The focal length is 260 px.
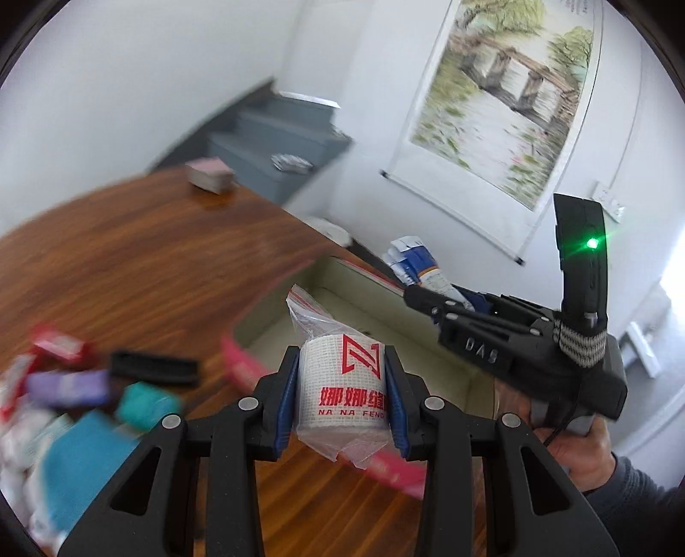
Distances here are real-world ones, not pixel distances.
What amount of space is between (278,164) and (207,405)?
1209 mm

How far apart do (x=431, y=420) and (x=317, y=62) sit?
1686 millimetres

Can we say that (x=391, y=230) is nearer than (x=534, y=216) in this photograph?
No

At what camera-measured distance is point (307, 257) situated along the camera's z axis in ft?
1.208

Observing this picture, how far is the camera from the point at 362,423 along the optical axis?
8.1 centimetres

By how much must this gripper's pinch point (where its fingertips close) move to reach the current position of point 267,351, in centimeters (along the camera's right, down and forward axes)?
(-6.6, 2.8, 10.4)

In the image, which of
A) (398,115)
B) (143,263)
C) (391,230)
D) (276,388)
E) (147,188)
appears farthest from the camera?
(391,230)

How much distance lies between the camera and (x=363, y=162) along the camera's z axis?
1.210 meters

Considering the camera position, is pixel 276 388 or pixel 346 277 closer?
pixel 276 388

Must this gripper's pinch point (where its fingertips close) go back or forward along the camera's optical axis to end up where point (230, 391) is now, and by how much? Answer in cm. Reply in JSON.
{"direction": "forward", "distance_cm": 6.5}

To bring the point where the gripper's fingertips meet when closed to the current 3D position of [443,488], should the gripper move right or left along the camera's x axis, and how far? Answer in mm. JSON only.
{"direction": "right", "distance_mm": 24}

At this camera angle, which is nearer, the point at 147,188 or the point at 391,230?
the point at 147,188

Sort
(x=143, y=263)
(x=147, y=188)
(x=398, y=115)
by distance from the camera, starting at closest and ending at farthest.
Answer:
(x=143, y=263), (x=147, y=188), (x=398, y=115)

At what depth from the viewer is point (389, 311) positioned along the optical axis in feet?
0.987

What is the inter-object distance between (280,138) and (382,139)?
0.533 m

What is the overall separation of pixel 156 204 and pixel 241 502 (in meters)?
0.493

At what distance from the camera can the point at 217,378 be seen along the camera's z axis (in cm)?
20.1

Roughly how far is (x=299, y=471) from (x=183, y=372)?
12.8cm

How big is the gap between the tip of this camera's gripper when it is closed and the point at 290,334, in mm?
137

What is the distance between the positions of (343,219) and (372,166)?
34.8cm

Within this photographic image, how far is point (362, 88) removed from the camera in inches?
40.51

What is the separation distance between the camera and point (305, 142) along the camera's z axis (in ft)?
3.840

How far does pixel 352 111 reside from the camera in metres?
1.122

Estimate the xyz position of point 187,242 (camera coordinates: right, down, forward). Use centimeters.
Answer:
(-21.1, -6.0, 32.1)

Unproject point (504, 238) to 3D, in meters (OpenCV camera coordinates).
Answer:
(0.705, -0.201, 0.943)

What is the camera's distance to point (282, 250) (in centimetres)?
36.6

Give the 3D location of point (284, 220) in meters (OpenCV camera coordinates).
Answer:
(-0.092, -0.112, 0.434)
